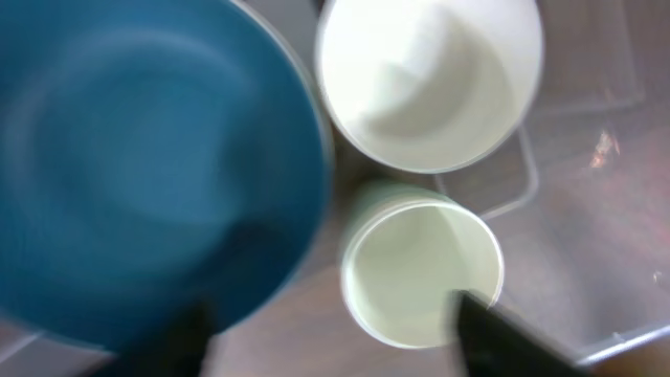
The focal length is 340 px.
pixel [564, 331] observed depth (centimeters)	31
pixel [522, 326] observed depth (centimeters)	30
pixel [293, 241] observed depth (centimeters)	21
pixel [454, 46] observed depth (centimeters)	22
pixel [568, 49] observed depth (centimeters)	25
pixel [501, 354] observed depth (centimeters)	6
